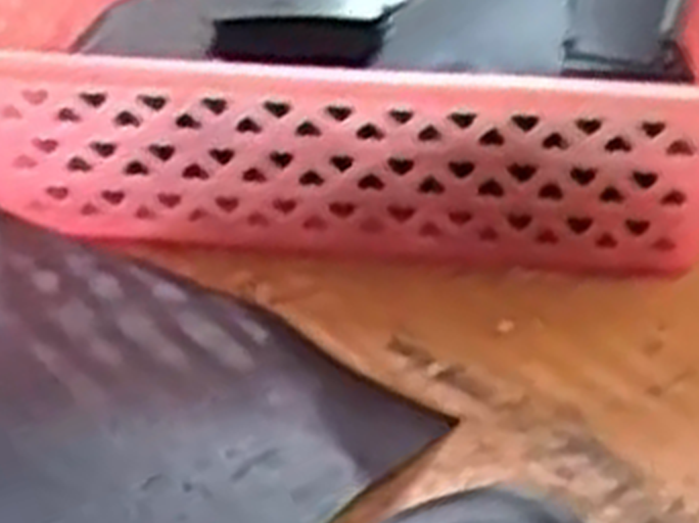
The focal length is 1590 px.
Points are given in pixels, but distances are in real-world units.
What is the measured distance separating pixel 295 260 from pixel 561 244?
12.7cm

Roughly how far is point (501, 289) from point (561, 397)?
0.09 meters

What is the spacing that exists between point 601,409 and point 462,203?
0.12 meters

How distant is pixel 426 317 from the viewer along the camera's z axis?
2.420 feet

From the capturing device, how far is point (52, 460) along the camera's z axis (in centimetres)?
62.5

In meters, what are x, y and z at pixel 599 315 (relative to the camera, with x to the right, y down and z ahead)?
(0.116, 0.025, 0.729)

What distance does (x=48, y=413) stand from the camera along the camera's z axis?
65.3 centimetres

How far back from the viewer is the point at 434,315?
740 mm

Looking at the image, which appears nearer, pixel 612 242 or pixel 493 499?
pixel 493 499

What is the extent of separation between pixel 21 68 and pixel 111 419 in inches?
6.75

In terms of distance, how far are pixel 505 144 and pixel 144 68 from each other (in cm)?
16.3

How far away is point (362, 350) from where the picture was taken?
27.87 inches

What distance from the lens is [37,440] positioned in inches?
25.15

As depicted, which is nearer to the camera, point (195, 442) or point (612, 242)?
point (195, 442)

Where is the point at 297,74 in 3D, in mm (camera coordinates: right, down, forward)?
(-23, -81, 690)

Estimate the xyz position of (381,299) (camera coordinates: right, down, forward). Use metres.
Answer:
(0.015, 0.018, 0.752)

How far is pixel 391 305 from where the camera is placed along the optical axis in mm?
748

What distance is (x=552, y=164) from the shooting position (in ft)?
2.34

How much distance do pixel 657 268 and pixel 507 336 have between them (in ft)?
0.28

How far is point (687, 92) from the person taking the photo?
67.9cm
